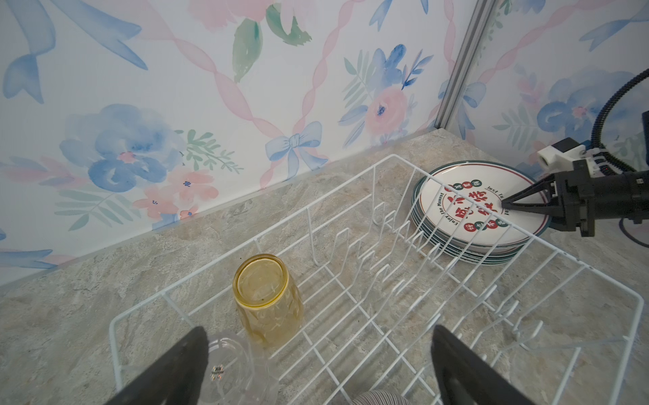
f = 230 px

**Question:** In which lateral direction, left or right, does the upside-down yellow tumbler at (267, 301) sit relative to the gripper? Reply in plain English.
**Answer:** I'd say left.

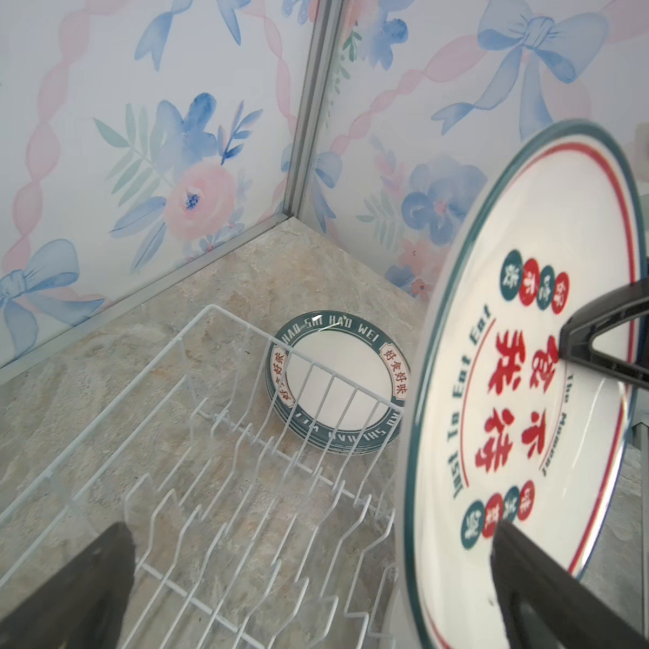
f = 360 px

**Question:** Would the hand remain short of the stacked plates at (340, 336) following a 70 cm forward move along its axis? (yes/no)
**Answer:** No.

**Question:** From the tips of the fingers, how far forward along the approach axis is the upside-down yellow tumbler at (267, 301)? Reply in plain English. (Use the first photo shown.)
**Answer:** Roughly 11.1 cm.

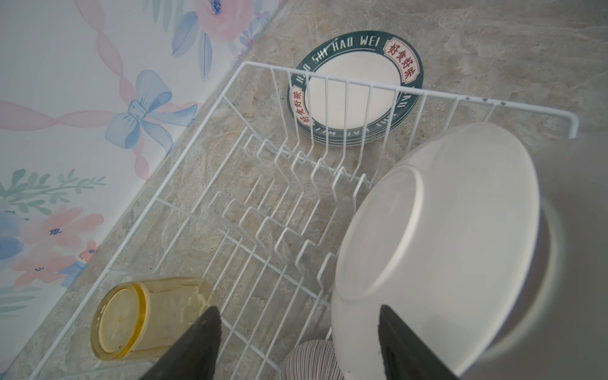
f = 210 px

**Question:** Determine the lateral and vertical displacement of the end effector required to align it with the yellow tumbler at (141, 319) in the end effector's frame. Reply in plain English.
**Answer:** About 14.4 cm to the left and 9.6 cm down.

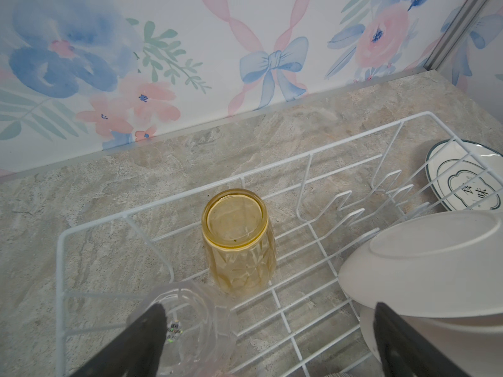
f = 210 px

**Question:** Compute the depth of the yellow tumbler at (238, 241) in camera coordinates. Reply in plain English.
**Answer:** The yellow tumbler at (238, 241) sits about 18.4 cm away.

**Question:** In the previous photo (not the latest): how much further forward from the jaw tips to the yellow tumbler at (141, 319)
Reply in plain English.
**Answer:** 6.8 cm.

